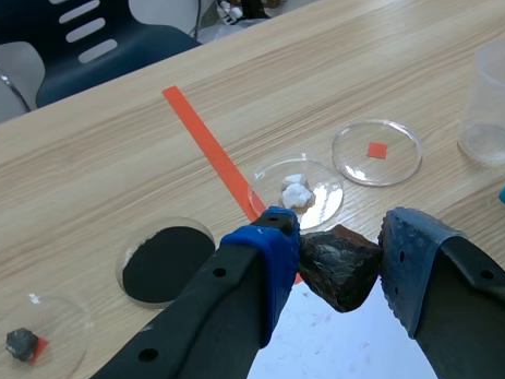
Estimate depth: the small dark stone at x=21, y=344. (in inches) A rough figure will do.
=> Depth: 13 inches.
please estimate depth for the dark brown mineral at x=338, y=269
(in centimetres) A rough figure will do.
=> The depth is 13 centimetres.
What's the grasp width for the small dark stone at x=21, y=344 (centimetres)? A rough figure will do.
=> Maybe 2 centimetres.
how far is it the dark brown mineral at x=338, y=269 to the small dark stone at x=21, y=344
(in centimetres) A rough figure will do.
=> About 30 centimetres, straight-line.
